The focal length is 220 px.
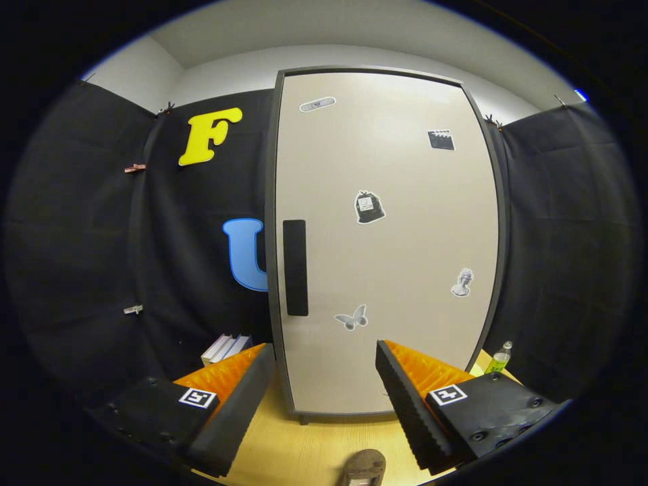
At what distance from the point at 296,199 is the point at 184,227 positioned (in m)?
0.671

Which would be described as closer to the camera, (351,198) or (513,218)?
(351,198)

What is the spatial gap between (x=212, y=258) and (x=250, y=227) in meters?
0.205

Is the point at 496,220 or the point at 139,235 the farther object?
the point at 139,235

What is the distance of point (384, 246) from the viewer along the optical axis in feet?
0.997

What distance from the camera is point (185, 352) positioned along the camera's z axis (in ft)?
2.471

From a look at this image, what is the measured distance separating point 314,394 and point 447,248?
390 mm

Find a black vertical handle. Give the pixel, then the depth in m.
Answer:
[295,267], 0.319 m

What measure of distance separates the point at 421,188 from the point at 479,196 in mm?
104

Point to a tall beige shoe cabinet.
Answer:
[387,236]

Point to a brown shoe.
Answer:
(362, 467)

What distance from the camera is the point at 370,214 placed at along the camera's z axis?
304 millimetres

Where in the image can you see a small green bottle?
(499, 358)

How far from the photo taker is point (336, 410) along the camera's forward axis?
0.336m

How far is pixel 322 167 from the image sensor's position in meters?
0.308

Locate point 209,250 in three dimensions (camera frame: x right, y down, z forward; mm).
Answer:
(-432, 27, 759)

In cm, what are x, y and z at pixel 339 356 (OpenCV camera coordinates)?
(2.6, 21.6, 32.2)

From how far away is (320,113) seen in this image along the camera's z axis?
303 mm

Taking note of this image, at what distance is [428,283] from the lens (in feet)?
0.982

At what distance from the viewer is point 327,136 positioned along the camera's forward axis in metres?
0.305
